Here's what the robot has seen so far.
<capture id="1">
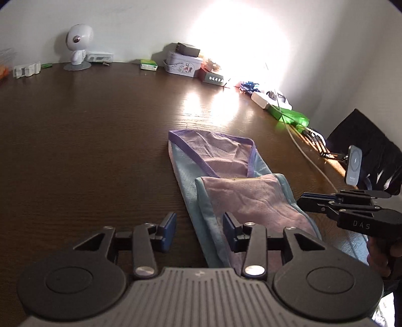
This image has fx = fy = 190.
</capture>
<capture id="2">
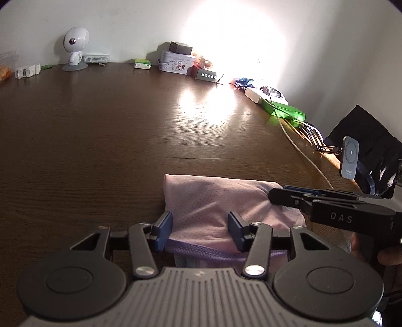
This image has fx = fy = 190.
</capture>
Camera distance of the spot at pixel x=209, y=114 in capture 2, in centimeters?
In camera coordinates, the spot at pixel x=209, y=114 in capture 2 has a depth of 37.0 cm.
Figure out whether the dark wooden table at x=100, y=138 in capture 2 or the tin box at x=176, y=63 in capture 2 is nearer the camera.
Of the tin box at x=176, y=63 in capture 2 and the dark wooden table at x=100, y=138 in capture 2, the lower depth value goes to the dark wooden table.
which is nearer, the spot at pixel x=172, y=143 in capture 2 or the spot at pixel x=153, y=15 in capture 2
From the camera's viewpoint, the closer of the spot at pixel x=172, y=143 in capture 2 and the spot at pixel x=153, y=15 in capture 2 is the spot at pixel x=172, y=143 in capture 2.
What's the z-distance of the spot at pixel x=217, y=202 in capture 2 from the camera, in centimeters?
The camera is separated from the spot at pixel x=217, y=202 in capture 2 by 17.3 cm.
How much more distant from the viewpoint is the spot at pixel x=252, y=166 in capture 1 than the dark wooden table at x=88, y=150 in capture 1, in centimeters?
How much farther the spot at pixel x=252, y=166 in capture 1 is than the dark wooden table at x=88, y=150 in capture 1 from the camera: 7.5 cm.
